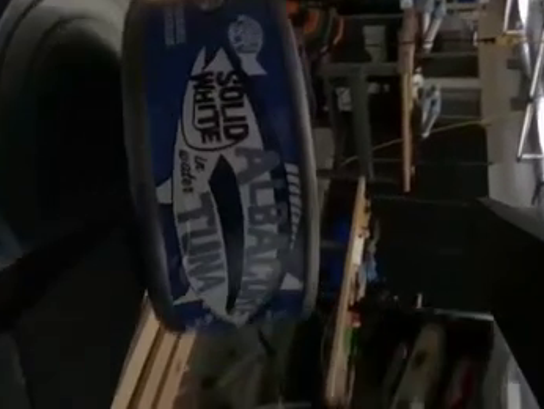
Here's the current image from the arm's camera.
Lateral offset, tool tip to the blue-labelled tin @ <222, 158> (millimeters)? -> Left: 18 millimeters.
